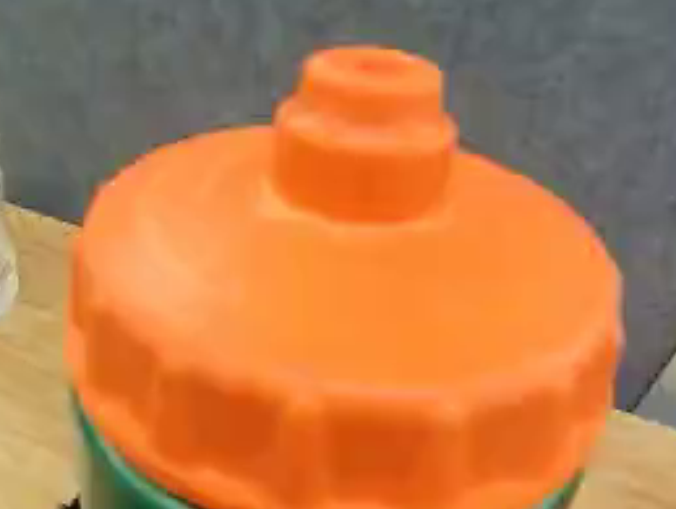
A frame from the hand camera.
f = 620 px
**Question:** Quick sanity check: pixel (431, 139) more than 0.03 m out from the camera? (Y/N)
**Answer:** Y

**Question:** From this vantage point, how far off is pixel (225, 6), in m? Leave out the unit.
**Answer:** 0.417

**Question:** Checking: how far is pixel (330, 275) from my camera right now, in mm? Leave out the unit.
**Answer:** 62

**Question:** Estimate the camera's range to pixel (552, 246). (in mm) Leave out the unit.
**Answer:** 73

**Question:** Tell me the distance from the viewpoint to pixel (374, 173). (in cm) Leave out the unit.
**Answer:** 6.4

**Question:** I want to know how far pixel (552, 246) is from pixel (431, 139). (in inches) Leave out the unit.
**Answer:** 0.8

